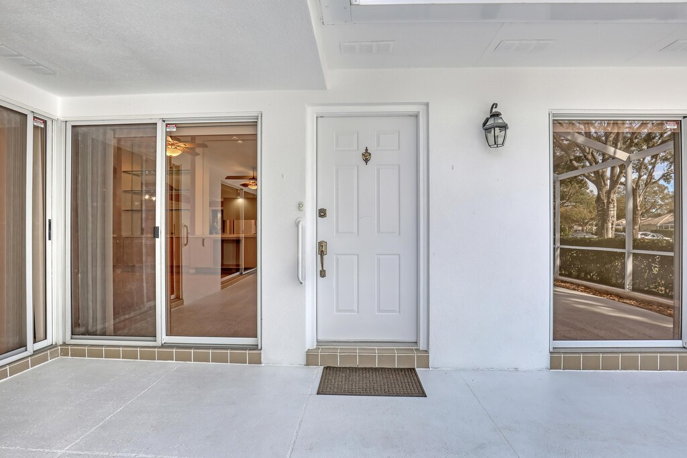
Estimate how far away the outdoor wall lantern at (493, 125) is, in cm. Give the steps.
Edges: (490, 106), (503, 146)
Actual size ≈ 31.4 cm
Size in the image = sqrt((503 - 490)^2 + (146 - 106)^2) = 42 px
Focal length ≈ 330 px
Depth = focal length * actual size / size in the image = 330 * 31.4 / 42 = 246.7 cm
